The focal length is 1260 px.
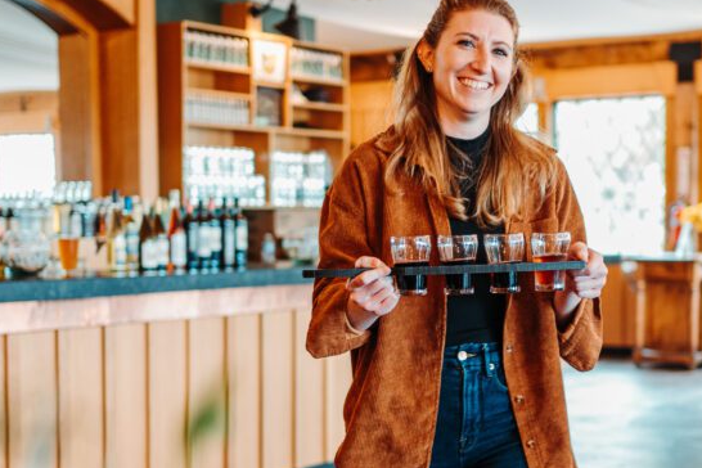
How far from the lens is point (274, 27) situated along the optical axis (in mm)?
10158

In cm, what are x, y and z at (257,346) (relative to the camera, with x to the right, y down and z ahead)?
(-40, 49, 549)

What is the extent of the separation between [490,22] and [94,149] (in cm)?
662

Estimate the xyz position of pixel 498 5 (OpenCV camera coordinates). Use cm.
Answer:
(26, -40, 224)

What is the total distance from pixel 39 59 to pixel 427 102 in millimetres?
12352

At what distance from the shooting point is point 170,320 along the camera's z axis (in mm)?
5137

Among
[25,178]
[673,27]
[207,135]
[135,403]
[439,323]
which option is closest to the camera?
[439,323]

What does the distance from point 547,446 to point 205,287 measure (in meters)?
3.20

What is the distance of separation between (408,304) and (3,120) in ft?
53.3

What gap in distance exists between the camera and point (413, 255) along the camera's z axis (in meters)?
2.15

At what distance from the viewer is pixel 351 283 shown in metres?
2.09

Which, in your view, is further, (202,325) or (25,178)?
(25,178)

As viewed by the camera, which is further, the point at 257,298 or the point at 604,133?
the point at 604,133

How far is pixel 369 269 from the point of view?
2.06m

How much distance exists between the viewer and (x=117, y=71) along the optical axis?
8467mm

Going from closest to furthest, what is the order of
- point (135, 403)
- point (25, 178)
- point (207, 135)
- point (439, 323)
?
1. point (439, 323)
2. point (135, 403)
3. point (207, 135)
4. point (25, 178)

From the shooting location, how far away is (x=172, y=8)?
9283 millimetres

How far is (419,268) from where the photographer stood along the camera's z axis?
2.11 metres

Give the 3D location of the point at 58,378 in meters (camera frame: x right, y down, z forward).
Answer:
(-1.08, 0.54, 4.71)

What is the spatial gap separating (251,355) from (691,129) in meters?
7.18

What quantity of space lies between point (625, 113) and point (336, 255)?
10138 millimetres

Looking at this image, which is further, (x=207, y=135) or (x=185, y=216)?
(x=207, y=135)

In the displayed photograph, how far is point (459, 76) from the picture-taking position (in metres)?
2.21
